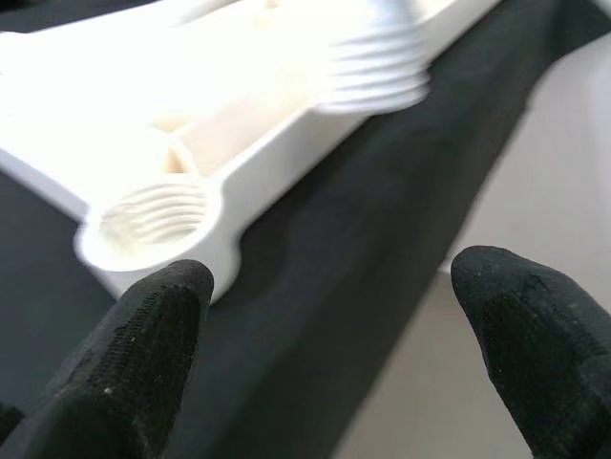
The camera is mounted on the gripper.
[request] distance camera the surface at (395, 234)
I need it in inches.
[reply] Approximately 8.8 in.
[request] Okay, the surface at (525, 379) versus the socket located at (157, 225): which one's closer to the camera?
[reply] The surface at (525, 379), it seems.
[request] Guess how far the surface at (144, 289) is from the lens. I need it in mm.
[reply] I'd estimate 78 mm.
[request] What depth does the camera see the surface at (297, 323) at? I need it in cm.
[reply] Around 17.4 cm.
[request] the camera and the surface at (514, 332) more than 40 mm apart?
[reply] Yes.
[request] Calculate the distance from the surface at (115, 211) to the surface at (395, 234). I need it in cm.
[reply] The distance is about 14.6 cm.
